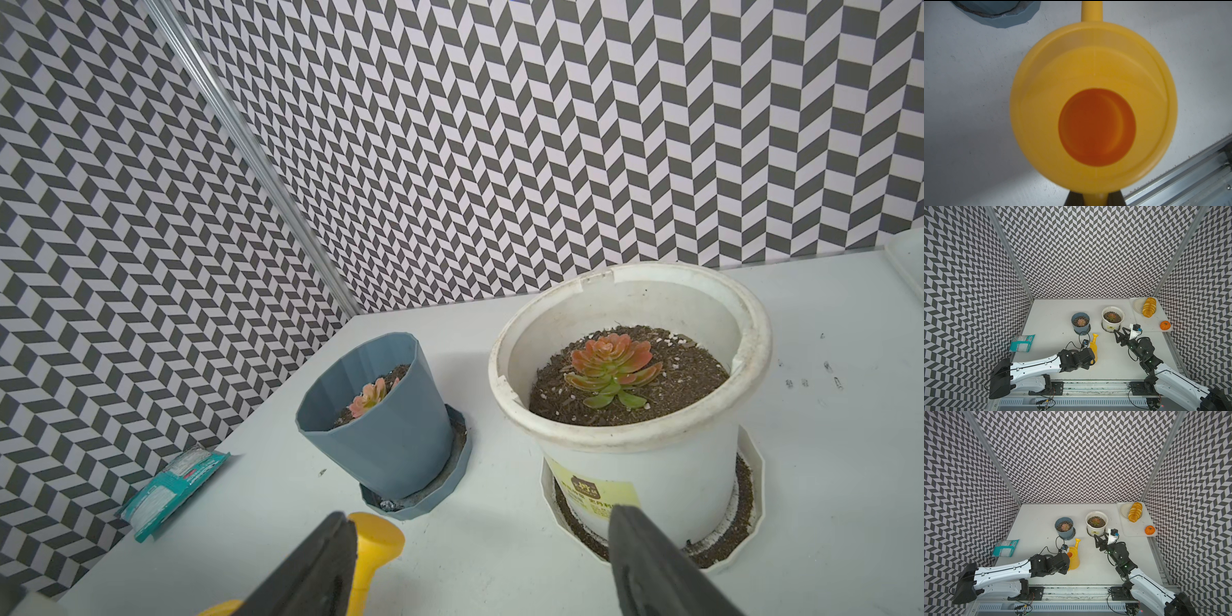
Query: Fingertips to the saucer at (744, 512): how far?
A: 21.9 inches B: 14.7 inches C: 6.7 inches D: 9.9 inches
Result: D: 9.9 inches
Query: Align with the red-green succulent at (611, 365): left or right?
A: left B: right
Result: B: right
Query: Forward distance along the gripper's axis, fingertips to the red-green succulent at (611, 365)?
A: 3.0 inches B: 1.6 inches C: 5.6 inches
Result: C: 5.6 inches
